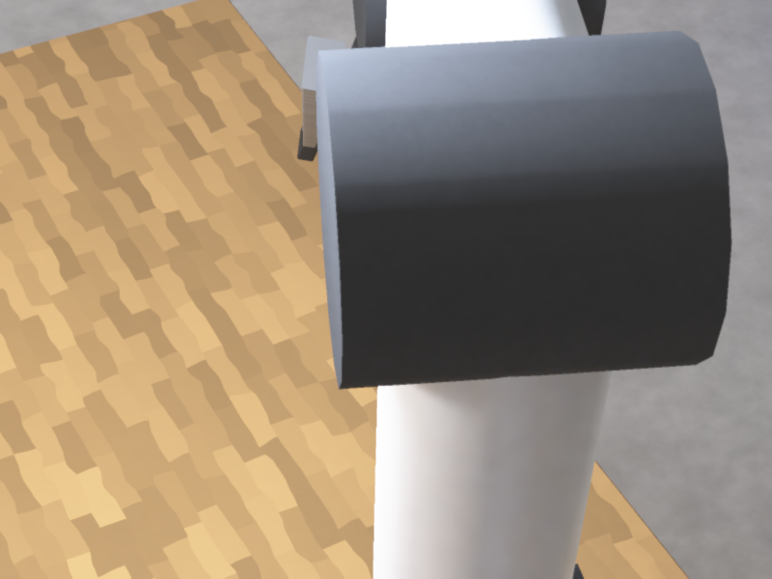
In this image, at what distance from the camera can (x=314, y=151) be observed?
3.764 ft

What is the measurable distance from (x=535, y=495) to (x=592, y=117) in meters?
0.16

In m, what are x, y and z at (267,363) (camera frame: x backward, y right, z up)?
(-1.218, -0.076, -0.047)

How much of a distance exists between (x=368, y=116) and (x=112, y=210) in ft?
2.67

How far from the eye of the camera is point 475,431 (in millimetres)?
613

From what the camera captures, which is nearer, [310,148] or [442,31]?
[442,31]

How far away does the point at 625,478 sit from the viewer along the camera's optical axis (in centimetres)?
230.1

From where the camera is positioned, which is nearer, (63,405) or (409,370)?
(409,370)

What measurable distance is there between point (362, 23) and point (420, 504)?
31.2 centimetres

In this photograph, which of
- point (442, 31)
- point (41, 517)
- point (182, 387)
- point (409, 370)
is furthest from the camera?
point (182, 387)

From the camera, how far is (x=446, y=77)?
1.807 feet

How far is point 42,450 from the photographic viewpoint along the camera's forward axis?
1.16 m

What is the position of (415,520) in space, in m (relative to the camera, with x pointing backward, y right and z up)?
(-0.672, 0.010, -0.082)

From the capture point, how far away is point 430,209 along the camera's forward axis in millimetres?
533

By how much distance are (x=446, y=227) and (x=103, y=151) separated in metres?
0.88

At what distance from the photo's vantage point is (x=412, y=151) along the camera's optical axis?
0.54 meters

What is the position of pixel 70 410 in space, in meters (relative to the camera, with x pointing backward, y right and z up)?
(-1.187, -0.197, -0.076)

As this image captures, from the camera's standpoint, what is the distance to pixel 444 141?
53.7 centimetres

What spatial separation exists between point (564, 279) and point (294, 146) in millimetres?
860

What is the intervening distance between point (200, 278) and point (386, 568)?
583 millimetres

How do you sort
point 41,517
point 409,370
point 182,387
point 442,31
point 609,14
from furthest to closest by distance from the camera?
point 609,14 → point 182,387 → point 41,517 → point 442,31 → point 409,370

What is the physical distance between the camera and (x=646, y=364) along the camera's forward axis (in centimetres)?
58.0

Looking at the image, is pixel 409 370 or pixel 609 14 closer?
pixel 409 370
